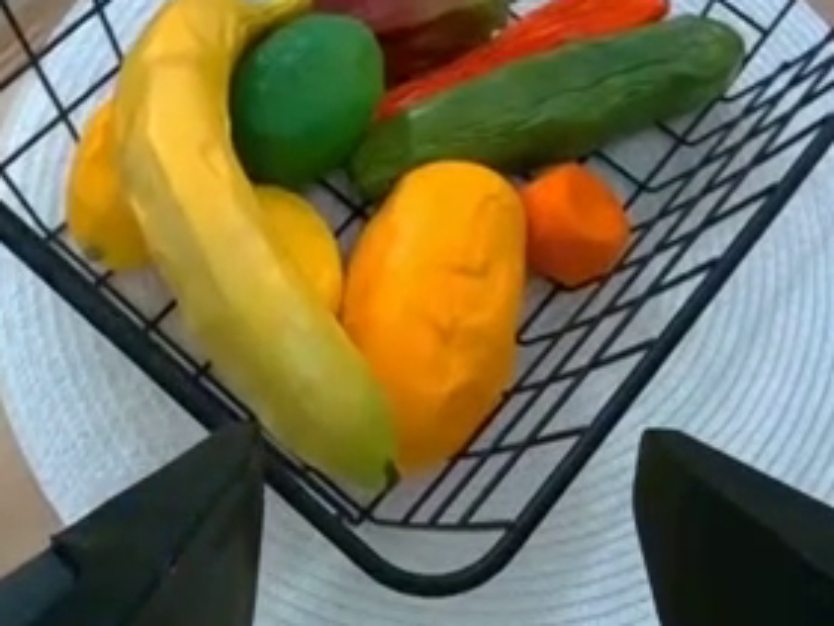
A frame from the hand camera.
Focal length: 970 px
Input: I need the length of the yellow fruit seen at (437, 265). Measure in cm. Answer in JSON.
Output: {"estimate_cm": 10.1}
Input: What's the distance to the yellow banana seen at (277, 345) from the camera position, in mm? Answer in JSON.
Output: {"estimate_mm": 275}
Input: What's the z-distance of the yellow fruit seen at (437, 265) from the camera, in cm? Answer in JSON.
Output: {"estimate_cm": 30.5}
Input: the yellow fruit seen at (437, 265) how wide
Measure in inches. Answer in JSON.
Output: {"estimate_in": 2.1}
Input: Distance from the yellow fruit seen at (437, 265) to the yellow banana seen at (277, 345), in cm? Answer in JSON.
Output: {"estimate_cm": 6.1}
